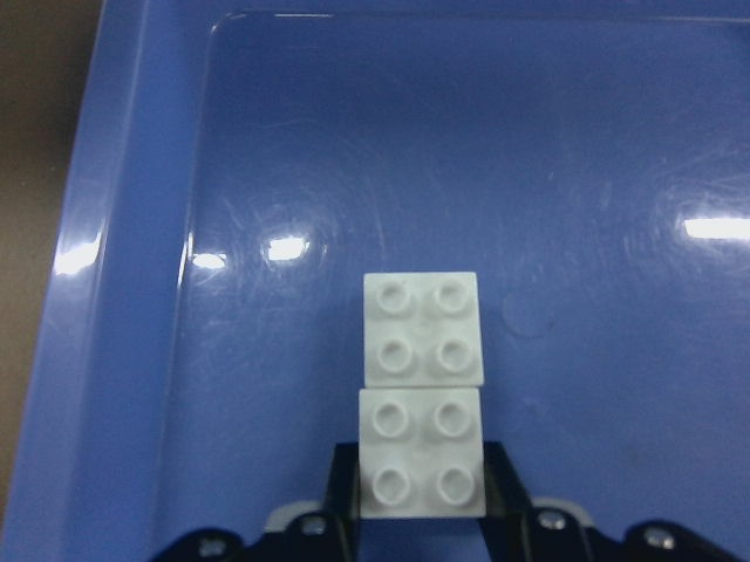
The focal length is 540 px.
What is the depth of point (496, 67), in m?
0.20
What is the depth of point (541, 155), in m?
0.18
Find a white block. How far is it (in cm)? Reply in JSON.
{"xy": [423, 336], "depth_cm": 14.6}
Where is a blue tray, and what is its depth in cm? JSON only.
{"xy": [270, 157], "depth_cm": 18.5}
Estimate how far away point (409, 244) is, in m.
0.18
